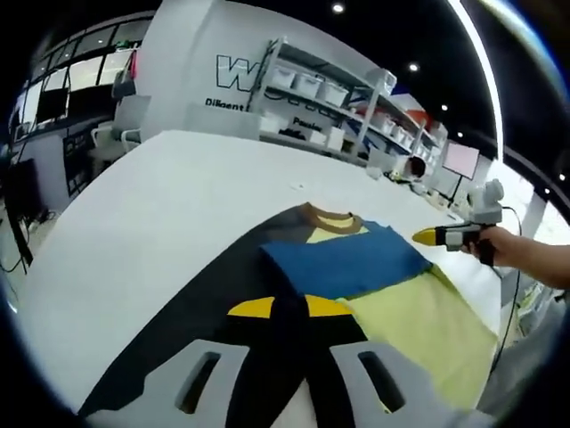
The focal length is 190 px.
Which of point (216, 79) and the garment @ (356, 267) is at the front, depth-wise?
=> the garment @ (356, 267)
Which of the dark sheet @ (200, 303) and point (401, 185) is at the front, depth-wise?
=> the dark sheet @ (200, 303)
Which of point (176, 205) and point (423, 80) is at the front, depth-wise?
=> point (176, 205)
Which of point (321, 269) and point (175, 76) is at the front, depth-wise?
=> point (321, 269)
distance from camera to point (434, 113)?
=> roughly 3.43 m
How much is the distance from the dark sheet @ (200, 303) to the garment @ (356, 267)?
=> roughly 0.19 m
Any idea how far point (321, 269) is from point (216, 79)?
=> roughly 2.62 m
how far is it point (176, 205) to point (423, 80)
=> roughly 4.75 m
